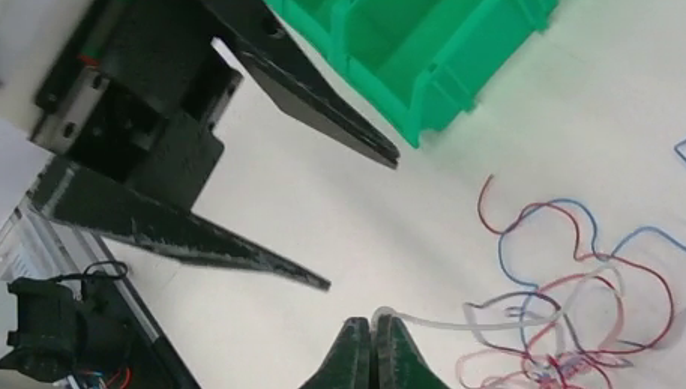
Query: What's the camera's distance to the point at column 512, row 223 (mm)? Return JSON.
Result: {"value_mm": 506}
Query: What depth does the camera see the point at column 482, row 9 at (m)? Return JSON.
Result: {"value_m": 0.491}
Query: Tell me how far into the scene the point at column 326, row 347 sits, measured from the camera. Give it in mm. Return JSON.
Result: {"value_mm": 563}
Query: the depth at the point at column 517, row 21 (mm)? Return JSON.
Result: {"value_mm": 529}
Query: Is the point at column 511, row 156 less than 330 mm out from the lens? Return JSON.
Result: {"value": false}
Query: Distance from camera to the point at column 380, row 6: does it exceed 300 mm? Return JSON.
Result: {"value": true}
